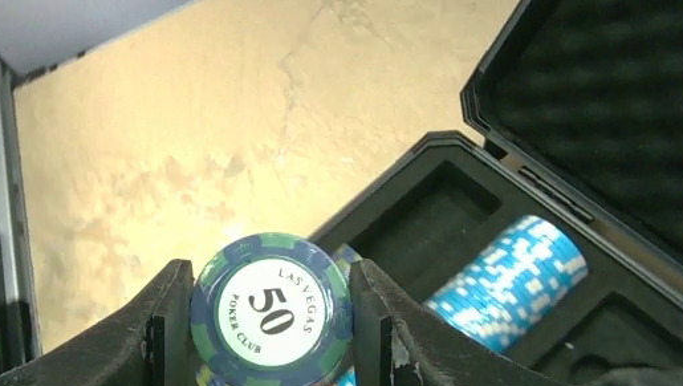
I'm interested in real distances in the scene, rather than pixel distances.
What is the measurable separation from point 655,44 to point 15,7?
1.610ft

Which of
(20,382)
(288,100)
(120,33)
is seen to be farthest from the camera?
(120,33)

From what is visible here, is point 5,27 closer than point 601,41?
No

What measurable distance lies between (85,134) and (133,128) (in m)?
0.044

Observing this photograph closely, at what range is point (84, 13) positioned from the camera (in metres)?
0.518

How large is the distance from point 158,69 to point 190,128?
0.075 metres

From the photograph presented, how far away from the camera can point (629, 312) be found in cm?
27.5

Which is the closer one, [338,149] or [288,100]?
[338,149]

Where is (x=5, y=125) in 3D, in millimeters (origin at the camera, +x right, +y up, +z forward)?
(-292, 59, 472)

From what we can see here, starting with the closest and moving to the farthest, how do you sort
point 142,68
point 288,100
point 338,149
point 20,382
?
point 20,382
point 338,149
point 288,100
point 142,68

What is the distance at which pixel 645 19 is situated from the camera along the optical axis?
0.291 m

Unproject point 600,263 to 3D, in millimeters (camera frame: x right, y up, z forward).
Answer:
(119, -33, 280)

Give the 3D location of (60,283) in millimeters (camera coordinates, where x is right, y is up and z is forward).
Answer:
(-200, -64, 388)

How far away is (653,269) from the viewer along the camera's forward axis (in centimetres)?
27.9

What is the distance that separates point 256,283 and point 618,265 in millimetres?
203

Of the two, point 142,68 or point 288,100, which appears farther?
point 142,68

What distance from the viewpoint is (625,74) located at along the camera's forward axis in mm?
297

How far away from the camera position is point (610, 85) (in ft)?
0.989

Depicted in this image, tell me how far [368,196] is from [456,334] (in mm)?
223

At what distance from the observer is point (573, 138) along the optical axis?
0.310m

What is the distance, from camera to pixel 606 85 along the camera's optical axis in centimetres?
30.2

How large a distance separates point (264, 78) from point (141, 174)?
119mm

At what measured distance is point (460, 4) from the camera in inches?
17.47
